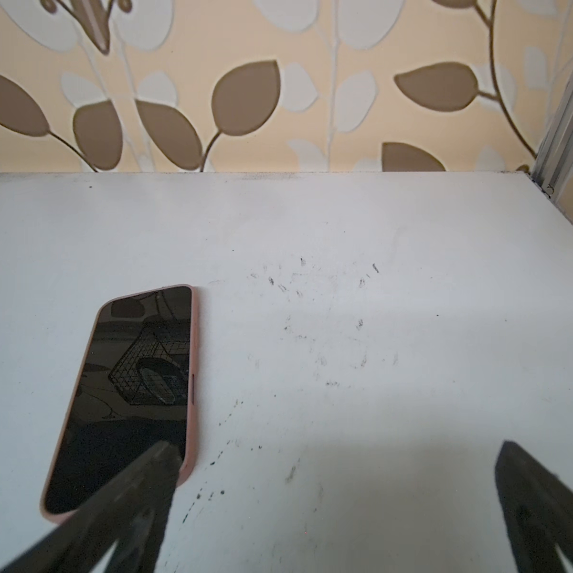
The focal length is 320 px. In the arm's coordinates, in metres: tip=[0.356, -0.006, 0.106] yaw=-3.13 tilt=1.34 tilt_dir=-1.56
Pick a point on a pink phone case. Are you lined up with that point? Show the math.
Pink phone case: at (194, 422)
Where the gripper would land, going straight down: (328, 551)
Offset right in the image: about -0.085 m
Offset up in the image: about 0.061 m
Image right, in the arm's axes = (cos(yaw), sin(yaw)) = (cos(-3.13), sin(-3.13)) = (-1.000, -0.012)
Image up, in the arm's axes = (-sin(yaw), cos(yaw)) = (0.012, -1.000)
Move = offset right * image right + offset up * image up = -0.085 * (-1.000, -0.012) + 0.061 * (0.012, -1.000) = (0.086, -0.060) m
Goal = tip + move = (0.356, -0.006) + (0.086, -0.060) = (0.442, -0.066) m
Distance to move = sqrt(0.086^2 + (-0.060)^2) = 0.105 m
Lined up (within 0.02 m)? 0.105 >= 0.02, so no
